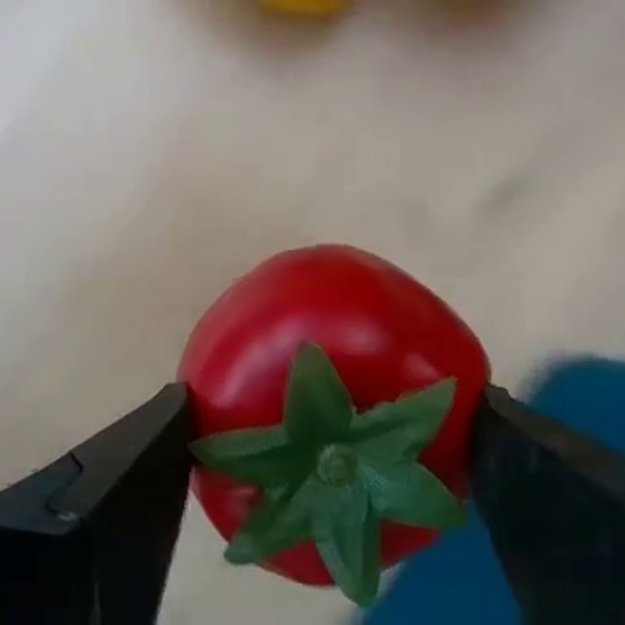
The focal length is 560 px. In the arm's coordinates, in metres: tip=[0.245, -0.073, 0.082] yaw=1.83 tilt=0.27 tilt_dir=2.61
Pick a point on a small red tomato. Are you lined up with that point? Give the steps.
Small red tomato: pixel (330, 391)
Going straight down, the gripper lands at: (317, 416)
Error right in the picture: about -0.003 m
Error up in the picture: about 0.011 m
Picture right, in the arm's axes = (cos(yaw), sin(yaw)) = (cos(1.83), sin(1.83)) = (-0.256, 0.967)
Picture up, in the arm's axes = (-sin(yaw), cos(yaw)) = (-0.967, -0.256)
Move = error right * picture right + error up * picture up = -0.003 * (-0.256, 0.967) + 0.011 * (-0.967, -0.256) = (-0.010, -0.006) m
New position = tip + move = (0.245, -0.073) + (-0.010, -0.006) = (0.235, -0.079) m
Distance to move = sqrt((-0.010)^2 + (-0.006)^2) = 0.012 m
Lined up (within 0.02 m)? 0.012 < 0.02, so yes
